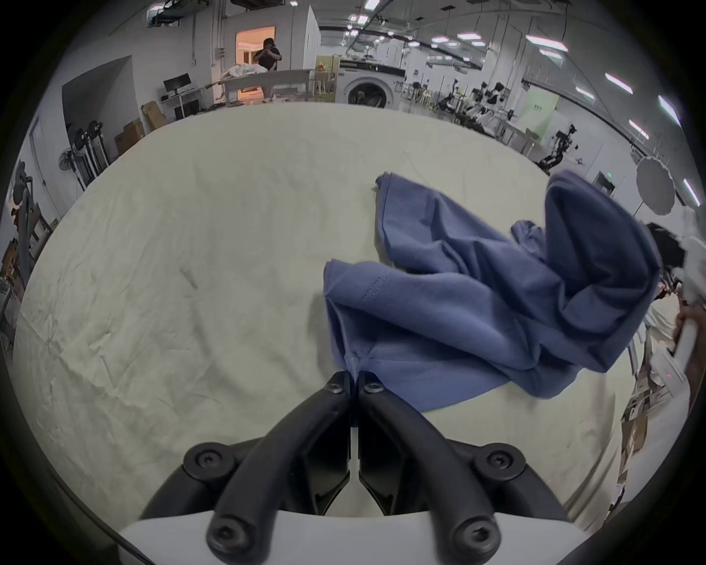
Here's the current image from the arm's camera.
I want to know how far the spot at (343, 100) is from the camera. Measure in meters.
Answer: 1.389 meters or so.
